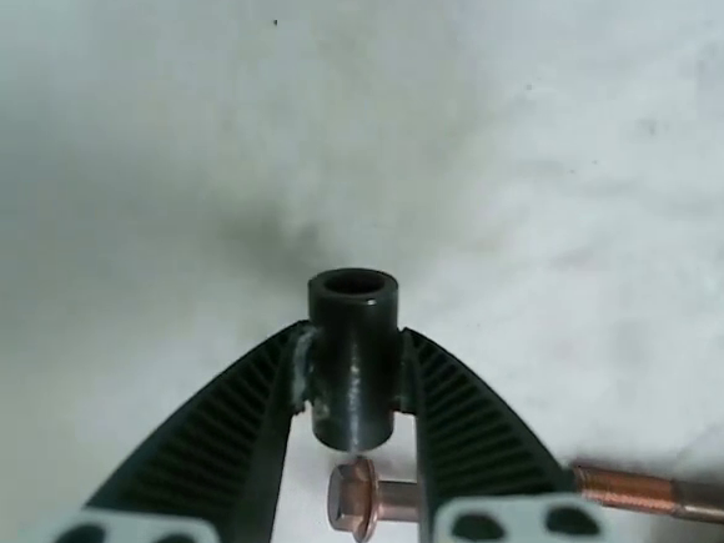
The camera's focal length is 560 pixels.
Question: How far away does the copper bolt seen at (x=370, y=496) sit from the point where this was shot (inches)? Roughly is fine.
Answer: 6

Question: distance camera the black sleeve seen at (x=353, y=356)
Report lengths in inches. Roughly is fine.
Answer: 5

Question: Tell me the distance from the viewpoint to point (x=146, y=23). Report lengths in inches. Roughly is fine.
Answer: 5

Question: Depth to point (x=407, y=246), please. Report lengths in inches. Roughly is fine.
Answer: 6

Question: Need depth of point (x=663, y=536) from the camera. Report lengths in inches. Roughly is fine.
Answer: 7

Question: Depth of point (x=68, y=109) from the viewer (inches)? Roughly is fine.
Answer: 5

